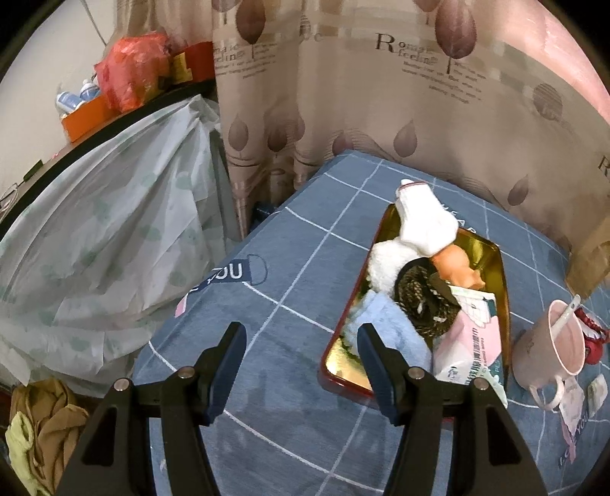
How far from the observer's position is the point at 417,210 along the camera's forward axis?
23.8 cm

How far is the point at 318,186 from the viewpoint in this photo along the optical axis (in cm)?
37.8

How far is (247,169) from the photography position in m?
0.567

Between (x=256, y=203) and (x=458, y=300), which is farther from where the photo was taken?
(x=256, y=203)

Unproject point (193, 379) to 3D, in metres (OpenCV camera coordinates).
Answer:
(-0.038, 0.041, 0.069)

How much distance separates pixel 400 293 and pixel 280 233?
0.562ft

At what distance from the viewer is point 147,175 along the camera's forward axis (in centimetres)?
46.2

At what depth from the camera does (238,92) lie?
0.392 m

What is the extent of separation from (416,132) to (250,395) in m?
0.528

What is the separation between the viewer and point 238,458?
0.480 feet

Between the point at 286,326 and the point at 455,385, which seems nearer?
the point at 455,385

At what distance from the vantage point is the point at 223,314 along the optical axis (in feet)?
0.779

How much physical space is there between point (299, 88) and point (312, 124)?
3.59 inches

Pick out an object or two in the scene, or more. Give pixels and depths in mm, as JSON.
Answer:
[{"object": "white sock", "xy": [425, 225], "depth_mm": 236}, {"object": "fluffy white ball", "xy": [387, 263], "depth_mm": 229}, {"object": "light blue cloth", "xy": [393, 332], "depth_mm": 188}, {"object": "pink packet", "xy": [469, 343], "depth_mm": 148}, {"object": "small orange doll", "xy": [455, 264], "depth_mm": 231}]

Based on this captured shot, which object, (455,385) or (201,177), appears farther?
(201,177)

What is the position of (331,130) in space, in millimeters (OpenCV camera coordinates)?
(72, -315, 488)

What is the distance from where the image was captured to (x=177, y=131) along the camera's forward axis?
474mm

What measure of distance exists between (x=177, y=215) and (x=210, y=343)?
0.459 m
